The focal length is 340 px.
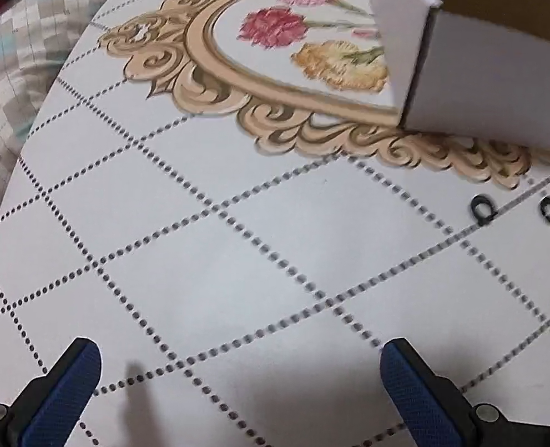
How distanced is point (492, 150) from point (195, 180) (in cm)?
15.1

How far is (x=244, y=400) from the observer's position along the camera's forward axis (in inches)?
4.57

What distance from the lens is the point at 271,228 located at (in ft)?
0.464

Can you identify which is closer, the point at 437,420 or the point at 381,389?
the point at 437,420

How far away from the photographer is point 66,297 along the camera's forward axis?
0.137 metres

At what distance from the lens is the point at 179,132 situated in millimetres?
166

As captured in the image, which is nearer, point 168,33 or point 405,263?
point 405,263

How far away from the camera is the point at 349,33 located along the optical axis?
186 millimetres

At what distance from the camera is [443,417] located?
0.068 metres

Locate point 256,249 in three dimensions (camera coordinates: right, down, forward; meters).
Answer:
(-0.007, 0.010, 0.139)

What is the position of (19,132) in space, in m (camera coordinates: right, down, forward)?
(-0.208, -0.079, 0.216)

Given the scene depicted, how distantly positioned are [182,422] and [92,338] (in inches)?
2.17

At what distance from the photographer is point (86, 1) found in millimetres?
270

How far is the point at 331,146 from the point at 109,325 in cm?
12.8

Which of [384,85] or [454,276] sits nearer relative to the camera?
[454,276]

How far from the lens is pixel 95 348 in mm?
100

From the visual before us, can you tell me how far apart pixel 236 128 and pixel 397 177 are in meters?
0.080
